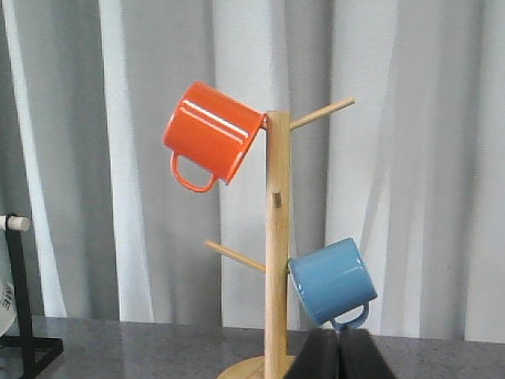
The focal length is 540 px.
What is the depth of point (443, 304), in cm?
70.5
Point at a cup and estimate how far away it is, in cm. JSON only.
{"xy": [212, 130], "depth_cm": 45.7}
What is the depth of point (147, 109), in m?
0.63
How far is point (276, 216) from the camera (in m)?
0.51
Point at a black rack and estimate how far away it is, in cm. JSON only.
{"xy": [14, 359], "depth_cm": 59.9}
